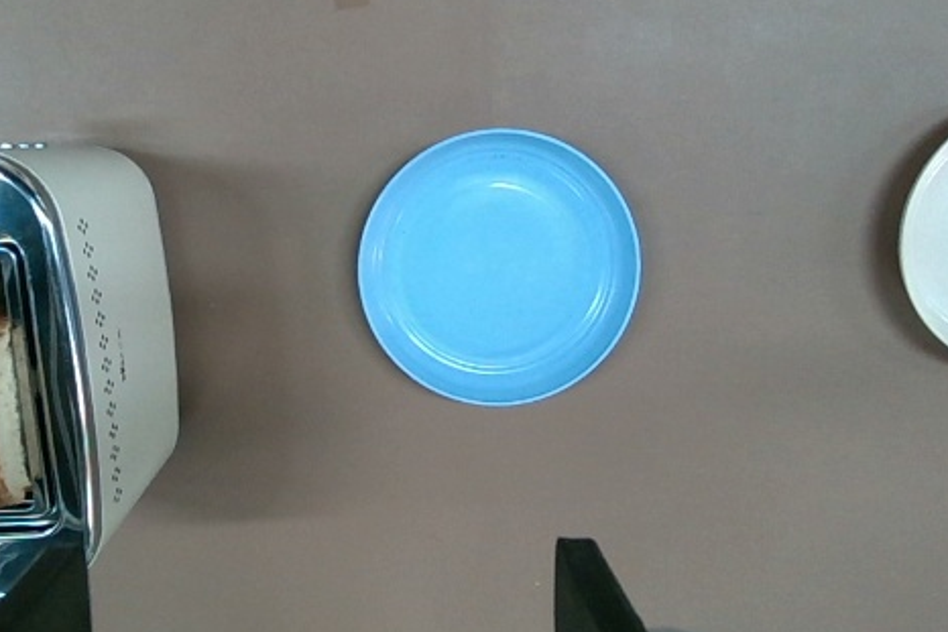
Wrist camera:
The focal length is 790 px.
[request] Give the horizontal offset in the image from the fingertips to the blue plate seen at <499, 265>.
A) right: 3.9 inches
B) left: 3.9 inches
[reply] A
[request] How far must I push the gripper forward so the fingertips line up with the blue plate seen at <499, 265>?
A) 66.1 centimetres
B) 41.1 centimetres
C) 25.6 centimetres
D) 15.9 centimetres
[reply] B
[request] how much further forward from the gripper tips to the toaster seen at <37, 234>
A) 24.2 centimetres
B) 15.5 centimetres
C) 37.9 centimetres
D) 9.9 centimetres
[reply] A
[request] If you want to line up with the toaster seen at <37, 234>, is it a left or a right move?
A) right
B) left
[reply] B
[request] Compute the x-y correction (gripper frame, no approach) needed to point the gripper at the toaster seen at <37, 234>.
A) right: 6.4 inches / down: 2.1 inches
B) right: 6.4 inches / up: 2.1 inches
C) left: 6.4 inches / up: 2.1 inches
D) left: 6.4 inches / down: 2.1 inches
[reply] C
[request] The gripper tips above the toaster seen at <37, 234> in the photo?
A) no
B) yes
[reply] A
